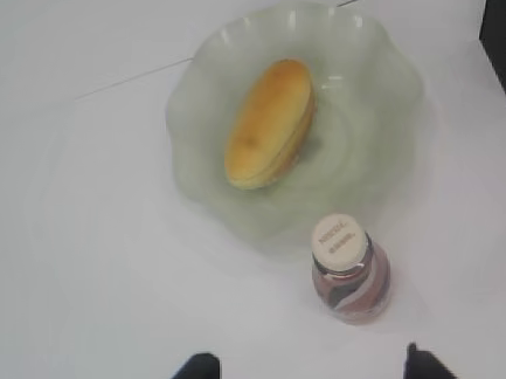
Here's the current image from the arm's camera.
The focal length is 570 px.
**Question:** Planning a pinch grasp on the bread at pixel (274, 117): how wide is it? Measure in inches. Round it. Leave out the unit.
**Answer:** 2

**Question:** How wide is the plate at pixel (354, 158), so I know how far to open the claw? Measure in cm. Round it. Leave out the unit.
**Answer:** 21

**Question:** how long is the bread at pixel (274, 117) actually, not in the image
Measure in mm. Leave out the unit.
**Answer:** 117

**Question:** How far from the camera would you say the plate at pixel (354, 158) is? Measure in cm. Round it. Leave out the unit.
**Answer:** 51

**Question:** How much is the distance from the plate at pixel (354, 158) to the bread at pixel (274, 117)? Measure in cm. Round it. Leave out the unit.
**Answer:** 9

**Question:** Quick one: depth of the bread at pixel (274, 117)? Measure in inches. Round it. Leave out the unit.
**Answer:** 18

